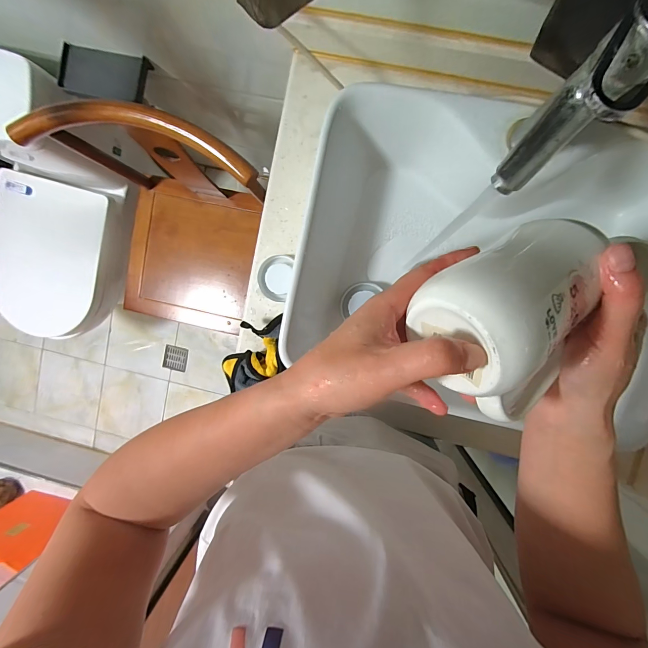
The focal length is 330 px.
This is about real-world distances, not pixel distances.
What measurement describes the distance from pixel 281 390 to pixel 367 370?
0.058 meters

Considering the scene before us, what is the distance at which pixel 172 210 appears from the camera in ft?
2.835

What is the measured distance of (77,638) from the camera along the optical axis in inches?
7.01

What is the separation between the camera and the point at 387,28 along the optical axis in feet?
1.403

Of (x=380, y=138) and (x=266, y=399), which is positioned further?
(x=380, y=138)

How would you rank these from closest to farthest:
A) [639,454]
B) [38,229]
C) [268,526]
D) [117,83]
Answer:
[268,526] → [639,454] → [117,83] → [38,229]

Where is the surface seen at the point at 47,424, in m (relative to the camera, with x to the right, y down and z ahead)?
(-1.176, 0.429, 1.384)

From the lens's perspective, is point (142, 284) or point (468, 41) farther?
point (142, 284)

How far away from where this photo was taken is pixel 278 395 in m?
0.198

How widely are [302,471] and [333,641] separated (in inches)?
6.13

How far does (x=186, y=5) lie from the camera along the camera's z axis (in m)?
0.826

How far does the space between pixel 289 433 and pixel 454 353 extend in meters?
0.119

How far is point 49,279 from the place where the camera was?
1.138 meters

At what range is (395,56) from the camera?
1.545ft

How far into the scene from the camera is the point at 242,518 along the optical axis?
0.313 meters

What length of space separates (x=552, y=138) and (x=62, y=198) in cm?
135.1

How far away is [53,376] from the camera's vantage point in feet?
4.573

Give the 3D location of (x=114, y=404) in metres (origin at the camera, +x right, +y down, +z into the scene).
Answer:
(-0.892, 0.342, 1.387)

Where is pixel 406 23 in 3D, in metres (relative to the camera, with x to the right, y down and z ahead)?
(0.106, -0.385, 0.416)

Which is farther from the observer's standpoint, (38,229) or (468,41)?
(38,229)

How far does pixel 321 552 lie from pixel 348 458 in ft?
0.406

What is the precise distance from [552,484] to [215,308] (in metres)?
0.817

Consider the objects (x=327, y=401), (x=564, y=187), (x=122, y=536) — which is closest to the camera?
(x=327, y=401)
